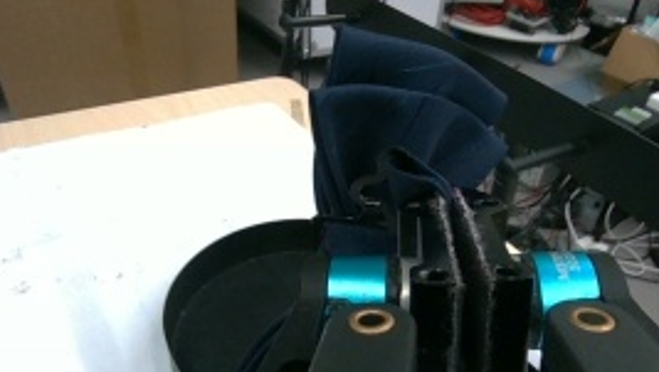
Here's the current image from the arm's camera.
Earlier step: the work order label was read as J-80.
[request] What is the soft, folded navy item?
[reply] Cloth
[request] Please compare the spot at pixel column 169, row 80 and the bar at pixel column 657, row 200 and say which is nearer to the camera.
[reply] bar at pixel column 657, row 200
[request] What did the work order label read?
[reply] The work order label read J-80.
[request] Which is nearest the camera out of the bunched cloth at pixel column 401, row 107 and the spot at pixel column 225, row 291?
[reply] bunched cloth
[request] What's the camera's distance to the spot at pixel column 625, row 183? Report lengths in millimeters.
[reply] 164
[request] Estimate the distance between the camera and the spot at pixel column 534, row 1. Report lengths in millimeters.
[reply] 2781
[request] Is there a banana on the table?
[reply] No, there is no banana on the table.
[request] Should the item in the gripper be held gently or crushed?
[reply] Gently
